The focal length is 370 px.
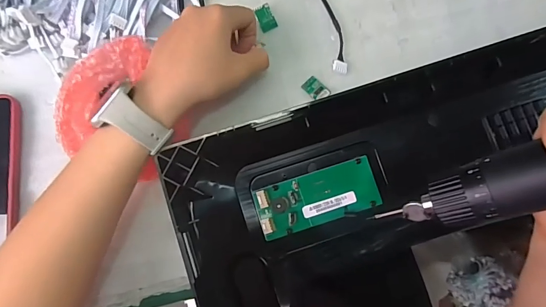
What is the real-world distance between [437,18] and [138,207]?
0.349 metres

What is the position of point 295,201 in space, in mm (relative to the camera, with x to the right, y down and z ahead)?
(21, 43, 335)

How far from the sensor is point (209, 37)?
290 millimetres

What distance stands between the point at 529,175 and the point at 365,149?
0.581ft

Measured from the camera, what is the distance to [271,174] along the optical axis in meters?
0.348

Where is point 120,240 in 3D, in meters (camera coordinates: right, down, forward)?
(-0.138, 0.079, 0.337)

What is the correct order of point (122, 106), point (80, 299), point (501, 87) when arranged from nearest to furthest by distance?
point (122, 106) < point (80, 299) < point (501, 87)

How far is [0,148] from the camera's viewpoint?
13.33 inches

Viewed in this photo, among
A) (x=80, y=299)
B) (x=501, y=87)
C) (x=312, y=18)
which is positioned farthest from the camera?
(x=312, y=18)

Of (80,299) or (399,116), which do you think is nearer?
(80,299)

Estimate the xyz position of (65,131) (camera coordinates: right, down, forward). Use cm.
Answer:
(-17.5, -1.8, 31.3)

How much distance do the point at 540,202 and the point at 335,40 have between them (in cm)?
24.2

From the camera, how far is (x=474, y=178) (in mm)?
196

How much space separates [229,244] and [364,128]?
165 millimetres

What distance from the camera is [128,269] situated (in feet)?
1.095

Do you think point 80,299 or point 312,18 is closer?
point 80,299

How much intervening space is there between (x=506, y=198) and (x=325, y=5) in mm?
265

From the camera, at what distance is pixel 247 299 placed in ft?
1.061

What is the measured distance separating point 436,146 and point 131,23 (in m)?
0.312

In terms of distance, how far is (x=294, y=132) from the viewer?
1.155ft

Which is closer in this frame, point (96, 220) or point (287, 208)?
point (96, 220)

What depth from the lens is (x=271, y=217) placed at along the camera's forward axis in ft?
1.086

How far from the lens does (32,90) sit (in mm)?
362
